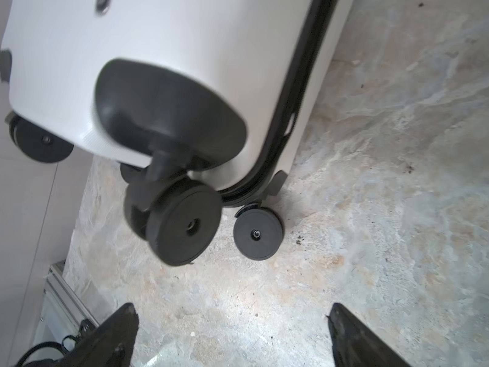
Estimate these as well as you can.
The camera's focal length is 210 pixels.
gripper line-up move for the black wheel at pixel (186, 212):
Left: 2.4 cm; up: 2.2 cm.
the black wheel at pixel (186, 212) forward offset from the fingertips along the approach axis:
4.9 cm.
